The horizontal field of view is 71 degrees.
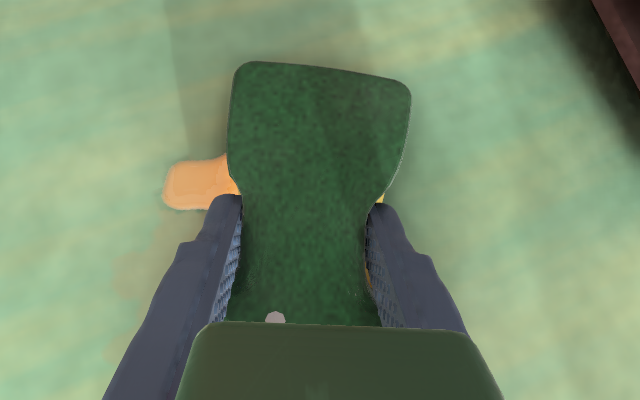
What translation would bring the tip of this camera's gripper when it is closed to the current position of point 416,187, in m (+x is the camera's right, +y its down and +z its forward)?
(0.047, -0.012, 0.021)

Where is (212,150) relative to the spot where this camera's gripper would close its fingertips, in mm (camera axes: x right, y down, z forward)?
(-38, -27, 18)

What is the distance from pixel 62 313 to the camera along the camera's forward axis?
163 millimetres

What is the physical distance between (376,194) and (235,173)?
4.9cm

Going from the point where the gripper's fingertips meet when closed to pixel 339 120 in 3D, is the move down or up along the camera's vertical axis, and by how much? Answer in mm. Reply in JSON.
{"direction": "up", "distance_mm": 35}

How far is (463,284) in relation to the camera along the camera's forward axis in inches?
7.07

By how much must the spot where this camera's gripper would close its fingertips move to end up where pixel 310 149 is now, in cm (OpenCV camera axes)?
(0.3, -2.4, -1.3)

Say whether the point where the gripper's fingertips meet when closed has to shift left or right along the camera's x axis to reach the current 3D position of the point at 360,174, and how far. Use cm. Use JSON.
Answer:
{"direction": "right", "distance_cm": 2.0}

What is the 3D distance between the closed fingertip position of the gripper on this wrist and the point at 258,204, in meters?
0.024

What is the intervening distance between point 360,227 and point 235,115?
58mm

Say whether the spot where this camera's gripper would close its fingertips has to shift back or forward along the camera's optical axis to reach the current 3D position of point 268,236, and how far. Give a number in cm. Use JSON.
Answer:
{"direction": "back", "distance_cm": 2.2}

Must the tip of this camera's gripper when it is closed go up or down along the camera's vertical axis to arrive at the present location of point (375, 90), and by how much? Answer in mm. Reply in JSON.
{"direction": "up", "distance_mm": 47}

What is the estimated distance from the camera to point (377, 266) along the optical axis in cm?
13.7

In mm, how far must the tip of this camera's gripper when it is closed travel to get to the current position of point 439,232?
58

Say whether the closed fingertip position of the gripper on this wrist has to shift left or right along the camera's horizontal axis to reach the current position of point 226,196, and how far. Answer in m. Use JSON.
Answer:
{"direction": "left", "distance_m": 0.027}

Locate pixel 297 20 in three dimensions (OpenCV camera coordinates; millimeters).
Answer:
(-10, -83, 208)

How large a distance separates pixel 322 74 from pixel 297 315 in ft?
0.279

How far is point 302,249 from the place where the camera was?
145mm

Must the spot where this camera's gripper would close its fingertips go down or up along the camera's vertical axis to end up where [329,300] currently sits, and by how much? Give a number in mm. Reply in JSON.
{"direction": "down", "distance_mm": 24}

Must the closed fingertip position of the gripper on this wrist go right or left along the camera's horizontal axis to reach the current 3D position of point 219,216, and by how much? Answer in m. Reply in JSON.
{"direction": "left", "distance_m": 0.026}
